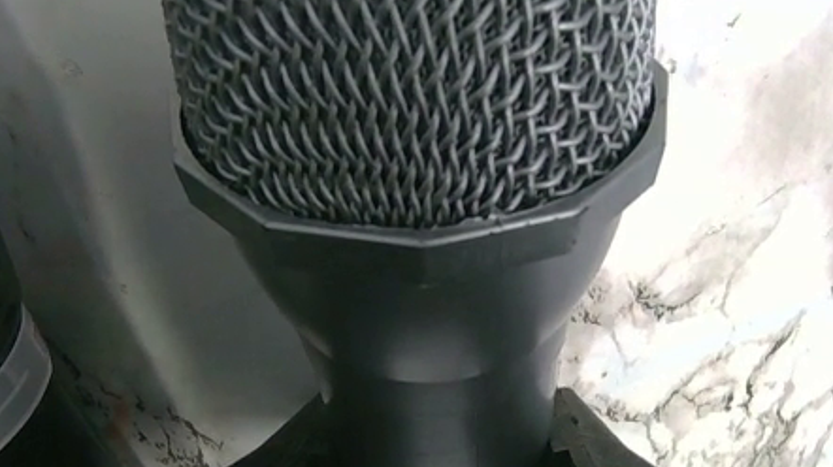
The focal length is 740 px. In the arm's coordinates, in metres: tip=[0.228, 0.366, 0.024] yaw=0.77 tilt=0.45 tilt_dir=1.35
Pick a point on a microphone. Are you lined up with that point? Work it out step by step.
Microphone: at (423, 91)
Spot straight below the gripper: (449, 401)
Gap right in the picture ~ -0.015 m
Gap up in the picture ~ 0.080 m
Picture right, in the arm's axes = (cos(yaw), sin(yaw)) = (cos(0.77), sin(0.77)) = (0.718, 0.696)
Picture up, in the arm's axes = (-sin(yaw), cos(yaw)) = (-0.696, 0.718)
Move = gap right * picture right + gap up * picture up = -0.015 * (0.718, 0.696) + 0.080 * (-0.696, 0.718) = (-0.066, 0.047) m
Target = tip + move = (0.228, 0.366) + (-0.066, 0.047) = (0.162, 0.413) m
Length of the move = sqrt((-0.066)**2 + 0.047**2) = 0.081 m
Lined up (within 0.02 m)? 0.081 >= 0.02, so no
